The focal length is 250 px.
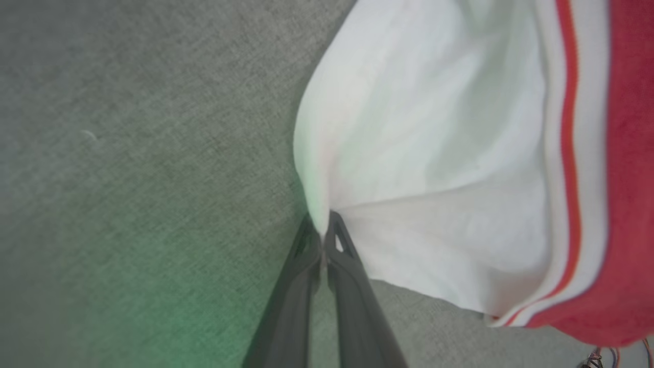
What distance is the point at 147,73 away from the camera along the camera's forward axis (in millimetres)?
82

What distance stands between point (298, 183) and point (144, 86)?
61 millimetres

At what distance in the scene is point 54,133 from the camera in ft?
0.27

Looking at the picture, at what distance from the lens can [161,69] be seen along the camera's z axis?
8.3cm

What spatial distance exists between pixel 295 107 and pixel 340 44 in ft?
0.09

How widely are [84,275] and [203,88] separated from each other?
0.267 ft

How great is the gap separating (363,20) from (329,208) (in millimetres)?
67

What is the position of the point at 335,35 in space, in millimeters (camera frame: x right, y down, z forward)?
(4, -50, 87)

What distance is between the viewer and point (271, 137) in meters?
0.09

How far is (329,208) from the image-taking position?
0.09 metres

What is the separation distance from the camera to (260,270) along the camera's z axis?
0.10 metres

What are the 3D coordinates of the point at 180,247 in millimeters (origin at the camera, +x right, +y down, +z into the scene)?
(-53, 25, 91)

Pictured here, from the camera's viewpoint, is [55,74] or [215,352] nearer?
[55,74]

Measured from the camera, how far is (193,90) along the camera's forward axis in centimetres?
8.4

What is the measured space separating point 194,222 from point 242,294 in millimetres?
33

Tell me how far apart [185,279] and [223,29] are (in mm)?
90

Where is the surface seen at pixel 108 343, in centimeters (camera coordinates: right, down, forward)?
(-8.5, 6.5, 9.4)

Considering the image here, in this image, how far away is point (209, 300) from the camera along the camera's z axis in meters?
0.10

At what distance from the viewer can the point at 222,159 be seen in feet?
0.29
